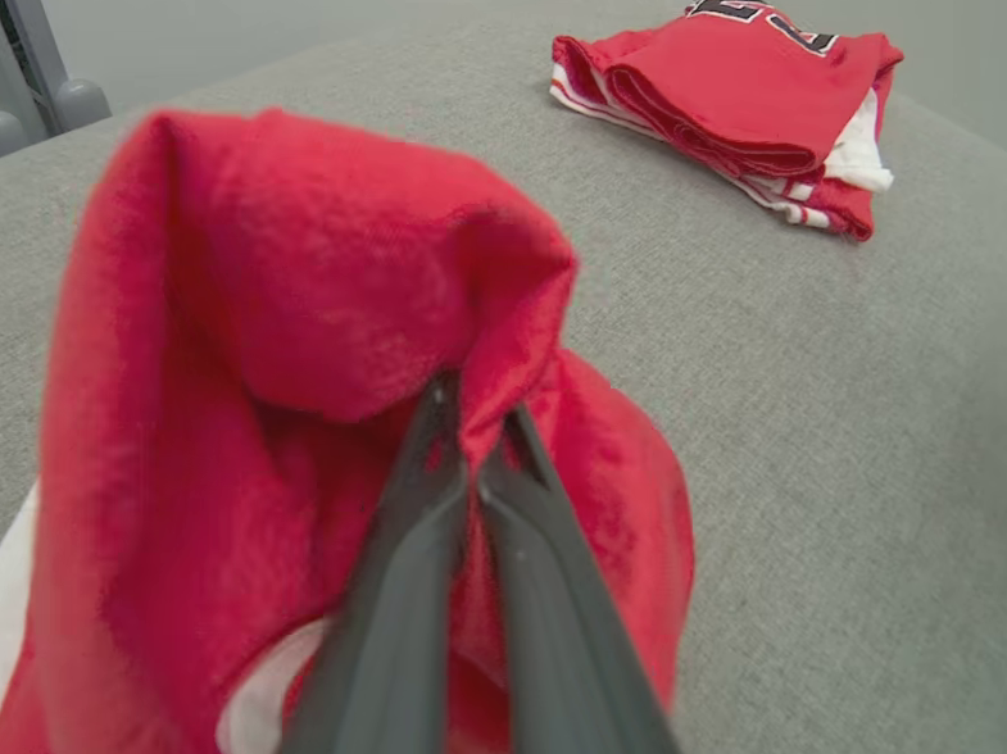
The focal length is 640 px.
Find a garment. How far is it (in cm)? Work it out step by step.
Pixel: (740, 87)
Opposite edges: (555, 42), (873, 140)
Size in the image = √((873 − 555)² + (140 − 42)²) = 333 px
Real size ≈ 17.6 cm
Depth = focal length × real size / size in the image = 640 × 17.6 / 333 = 33.8 cm
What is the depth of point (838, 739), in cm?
16.3
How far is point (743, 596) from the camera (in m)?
0.181
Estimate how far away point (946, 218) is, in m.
0.337
